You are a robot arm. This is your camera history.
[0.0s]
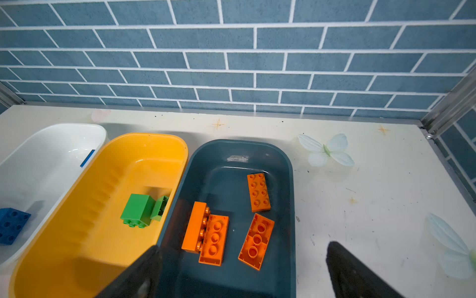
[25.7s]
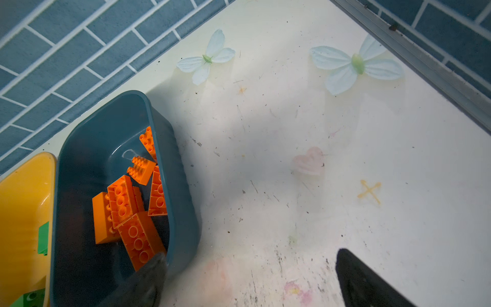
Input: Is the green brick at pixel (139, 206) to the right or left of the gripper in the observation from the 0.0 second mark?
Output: left
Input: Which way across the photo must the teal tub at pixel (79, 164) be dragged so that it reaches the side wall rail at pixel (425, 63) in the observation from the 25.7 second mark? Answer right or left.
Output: right
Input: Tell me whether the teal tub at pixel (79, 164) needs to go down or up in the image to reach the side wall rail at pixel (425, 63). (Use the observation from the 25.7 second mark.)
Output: up
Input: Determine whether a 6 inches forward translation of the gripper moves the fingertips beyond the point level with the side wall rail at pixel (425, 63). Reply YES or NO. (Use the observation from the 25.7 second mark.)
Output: NO.
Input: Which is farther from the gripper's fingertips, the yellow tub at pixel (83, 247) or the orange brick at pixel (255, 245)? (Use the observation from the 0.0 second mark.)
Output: yellow tub
